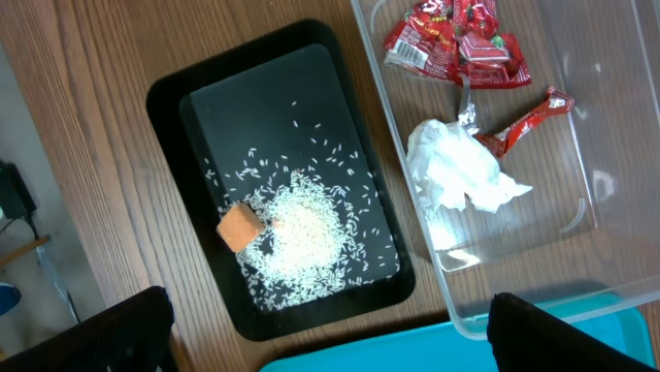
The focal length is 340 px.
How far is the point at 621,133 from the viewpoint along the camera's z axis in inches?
12.27

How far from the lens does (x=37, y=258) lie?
4.218 feet

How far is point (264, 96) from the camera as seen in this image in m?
0.333

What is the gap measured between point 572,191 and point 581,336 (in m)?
0.317

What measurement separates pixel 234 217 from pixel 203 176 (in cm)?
5.9

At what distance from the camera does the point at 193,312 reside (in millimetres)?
378

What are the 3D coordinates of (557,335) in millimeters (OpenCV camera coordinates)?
(47, 31, 69)

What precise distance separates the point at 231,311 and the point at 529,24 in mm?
395

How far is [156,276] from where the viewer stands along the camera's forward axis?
0.375 m

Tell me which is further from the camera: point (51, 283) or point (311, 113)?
point (51, 283)

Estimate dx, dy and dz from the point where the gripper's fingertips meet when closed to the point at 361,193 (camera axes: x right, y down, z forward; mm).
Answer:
(31, -27, 244)

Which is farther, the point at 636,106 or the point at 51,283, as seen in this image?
the point at 51,283

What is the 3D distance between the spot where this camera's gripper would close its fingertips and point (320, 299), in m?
0.277

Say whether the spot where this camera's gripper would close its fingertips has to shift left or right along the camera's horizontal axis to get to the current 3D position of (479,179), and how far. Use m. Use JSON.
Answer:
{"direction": "right", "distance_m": 0.124}

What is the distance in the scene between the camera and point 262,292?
364 mm

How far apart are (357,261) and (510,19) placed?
0.274m

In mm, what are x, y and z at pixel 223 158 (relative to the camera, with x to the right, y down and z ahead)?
(-112, -29, 346)

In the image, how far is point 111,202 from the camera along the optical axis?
36.7cm

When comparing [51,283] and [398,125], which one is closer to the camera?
[398,125]

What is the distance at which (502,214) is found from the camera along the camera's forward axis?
332 millimetres

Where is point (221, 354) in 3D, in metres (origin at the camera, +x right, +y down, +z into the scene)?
(-0.127, 0.193, 0.383)

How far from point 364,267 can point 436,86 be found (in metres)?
0.194

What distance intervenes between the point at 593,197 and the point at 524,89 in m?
0.126

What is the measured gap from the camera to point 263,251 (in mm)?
356

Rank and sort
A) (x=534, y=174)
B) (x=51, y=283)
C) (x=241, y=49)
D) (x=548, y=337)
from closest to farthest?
(x=548, y=337) < (x=241, y=49) < (x=534, y=174) < (x=51, y=283)

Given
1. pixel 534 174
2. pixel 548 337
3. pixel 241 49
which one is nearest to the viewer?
pixel 548 337

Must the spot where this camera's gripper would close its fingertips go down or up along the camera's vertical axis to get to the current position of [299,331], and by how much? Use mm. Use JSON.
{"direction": "down", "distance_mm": 110}
